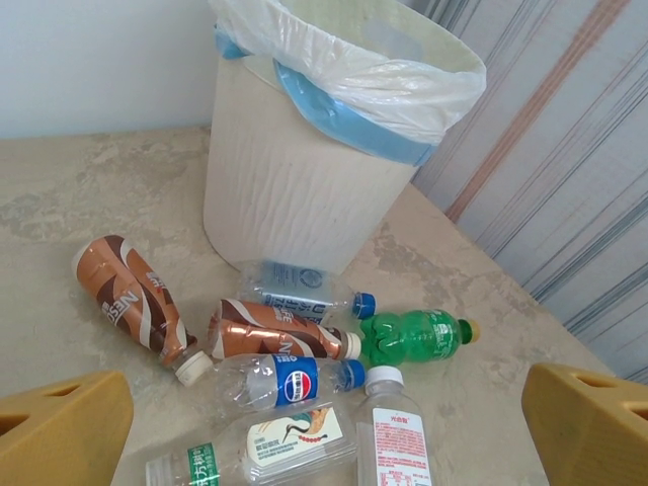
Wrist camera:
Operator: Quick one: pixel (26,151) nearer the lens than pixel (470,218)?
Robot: Yes
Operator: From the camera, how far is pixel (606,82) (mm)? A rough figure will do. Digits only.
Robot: 585
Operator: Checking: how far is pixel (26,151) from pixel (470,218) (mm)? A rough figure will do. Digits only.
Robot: 749
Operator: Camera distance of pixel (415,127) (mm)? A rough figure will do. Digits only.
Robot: 337
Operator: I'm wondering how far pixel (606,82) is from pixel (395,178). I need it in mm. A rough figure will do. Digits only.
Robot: 439
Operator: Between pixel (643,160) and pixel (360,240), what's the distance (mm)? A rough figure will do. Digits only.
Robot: 451
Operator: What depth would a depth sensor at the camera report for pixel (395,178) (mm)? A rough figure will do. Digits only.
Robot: 395
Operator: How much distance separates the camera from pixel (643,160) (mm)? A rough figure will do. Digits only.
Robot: 572
